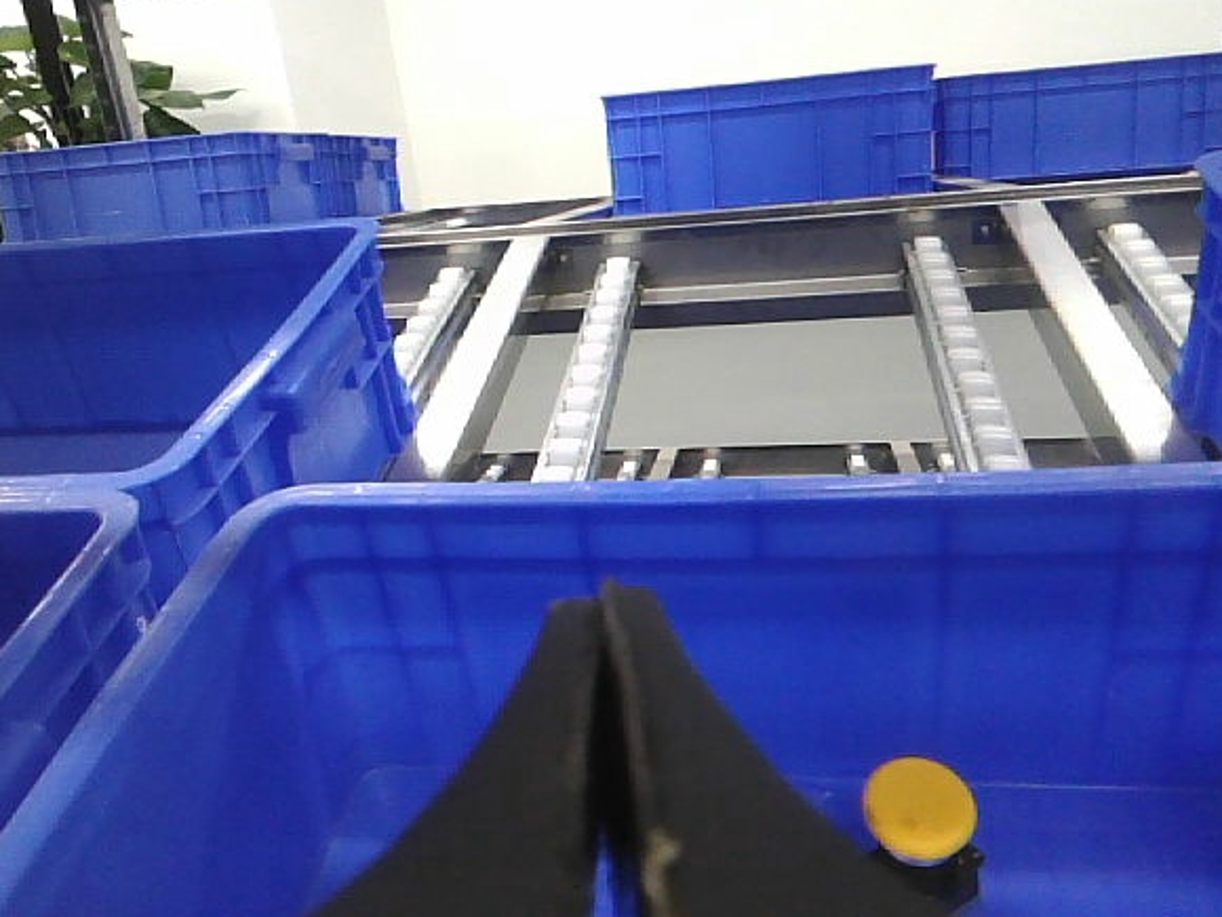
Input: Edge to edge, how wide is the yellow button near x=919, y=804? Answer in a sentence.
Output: Width-wise, the yellow button near x=919, y=804 comes in at 0.037 meters.
